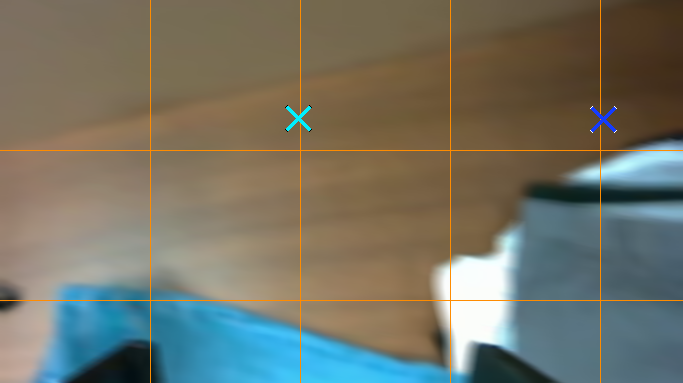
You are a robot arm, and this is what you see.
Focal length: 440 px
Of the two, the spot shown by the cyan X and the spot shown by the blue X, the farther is the spot shown by the cyan X.
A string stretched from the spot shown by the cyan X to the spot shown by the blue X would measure 362 mm.
